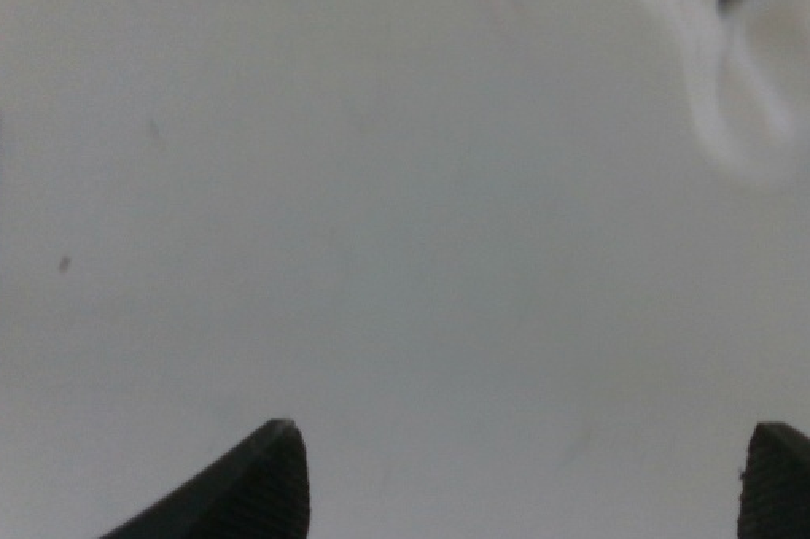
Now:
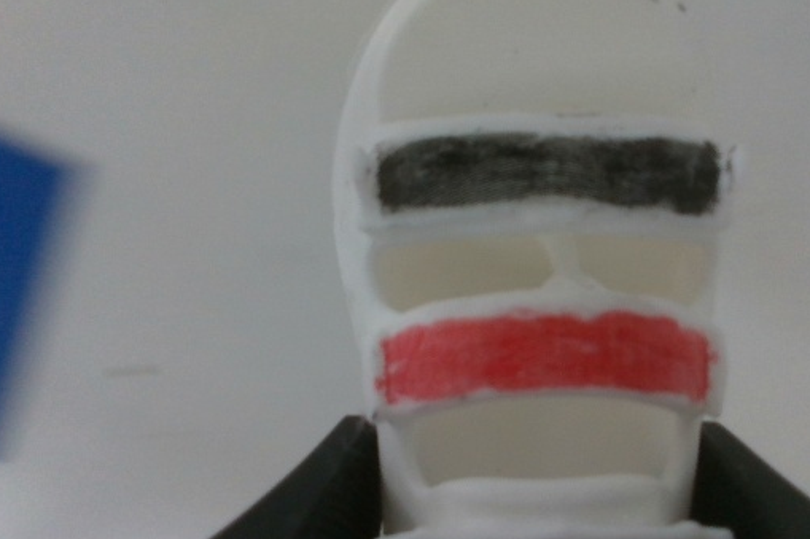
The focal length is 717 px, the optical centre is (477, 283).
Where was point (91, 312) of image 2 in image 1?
[52, 205]
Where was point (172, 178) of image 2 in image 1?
[77, 86]
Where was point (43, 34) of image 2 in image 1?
out of view
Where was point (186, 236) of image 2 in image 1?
[101, 124]
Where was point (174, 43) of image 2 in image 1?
out of view
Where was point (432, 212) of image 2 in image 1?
out of view
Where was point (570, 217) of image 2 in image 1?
out of view
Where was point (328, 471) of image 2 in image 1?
on the gripper
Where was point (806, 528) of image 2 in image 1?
on the gripper
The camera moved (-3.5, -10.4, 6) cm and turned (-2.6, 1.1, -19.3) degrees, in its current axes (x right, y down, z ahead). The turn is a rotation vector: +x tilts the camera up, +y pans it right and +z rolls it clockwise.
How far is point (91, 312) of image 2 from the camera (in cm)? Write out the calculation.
In image 1: (52, 205)
Lens distortion: small
With the camera's turn undone = (52, 205) rotated by (2.6, -1.1, 19.3) degrees = (85, 30)
Disparity in y = 30 − 312 = -282 px
Pixels from centre = 30 − 283 = -253 px
Depth = (focal length × move down − pixels from centre × move ahead) ÷ disparity = (717 × (-10.4) − (-253) × 6) ÷ (-282) = (-7456.8 − (-1518)) ÷ (-282) = -5938.8 ÷ (-282) = 21.1 cm
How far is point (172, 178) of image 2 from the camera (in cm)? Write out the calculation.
In image 1: (77, 86)
Lens distortion: small
With the camera's turn undone = (77, 86) rotated by (2.6, -1.1, 19.3) degrees = (148, -79)
Disparity in y = -79 − 178 = -257 px
Pixels from centre = -79 − 283 = -362 px
Depth = (focal length × move down − pixels from centre × move ahead) ÷ disparity = (717 × (-10.4) − (-362) × 6) ÷ (-257) = (-7456.8 − (-2172)) ÷ (-257) = -5284.8 ÷ (-257) = 20.6 cm
